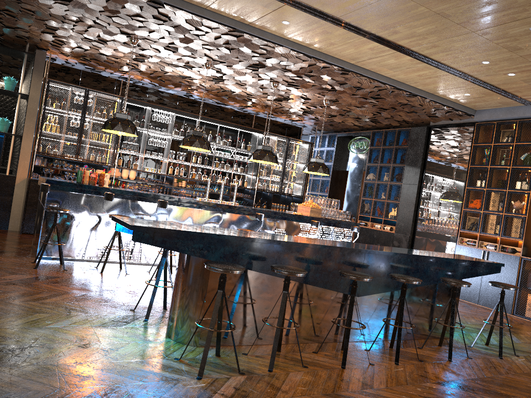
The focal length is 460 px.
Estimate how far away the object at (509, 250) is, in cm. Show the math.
Opposite edges: (499, 248), (520, 251)
True span: about 38.5 cm
Span in the image = sqrt((520 - 499)^2 + (251 - 248)^2) = 21 px
Depth = focal length * true span / span in the image = 460 * 38.5 / 21 = 843.3 cm
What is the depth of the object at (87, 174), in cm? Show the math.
Opposite edges: (87, 165), (85, 184)
True span: about 30.5 cm
Span in the image = sqrt((87 - 85)^2 + (184 - 165)^2) = 19 px
Depth = focal length * true span / span in the image = 460 * 30.5 / 19 = 738.4 cm
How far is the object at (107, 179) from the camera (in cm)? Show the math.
Opposite edges: (108, 172), (105, 187)
True span: about 23.3 cm
Span in the image = sqrt((108 - 105)^2 + (187 - 172)^2) = 15 px
Depth = focal length * true span / span in the image = 460 * 23.3 / 15 = 714.5 cm
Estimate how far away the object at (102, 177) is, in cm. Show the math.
Opposite edges: (102, 170), (101, 186)
True span: about 25.8 cm
Span in the image = sqrt((102 - 101)^2 + (186 - 170)^2) = 16 px
Depth = focal length * true span / span in the image = 460 * 25.8 / 16 = 741.8 cm
